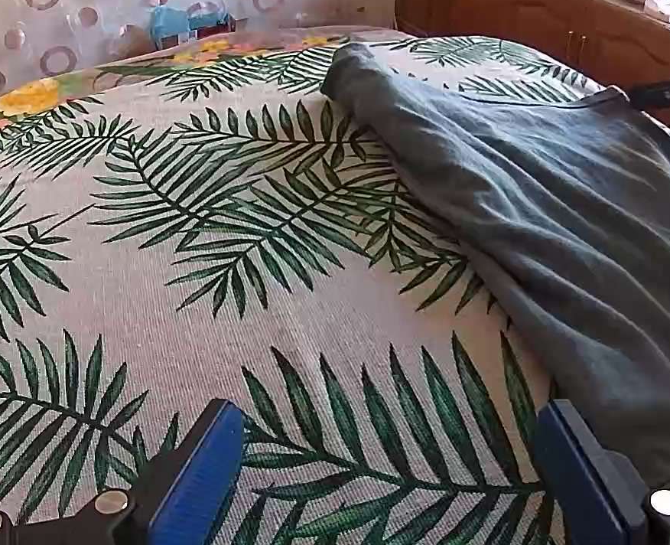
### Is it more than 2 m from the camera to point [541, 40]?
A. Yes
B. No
B.

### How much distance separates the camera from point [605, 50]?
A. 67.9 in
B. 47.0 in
B.

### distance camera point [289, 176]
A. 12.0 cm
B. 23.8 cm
B.

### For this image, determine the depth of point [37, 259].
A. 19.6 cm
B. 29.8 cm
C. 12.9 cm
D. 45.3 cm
A.

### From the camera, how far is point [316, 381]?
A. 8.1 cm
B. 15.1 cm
B.

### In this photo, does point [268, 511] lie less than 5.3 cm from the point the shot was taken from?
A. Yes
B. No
B.

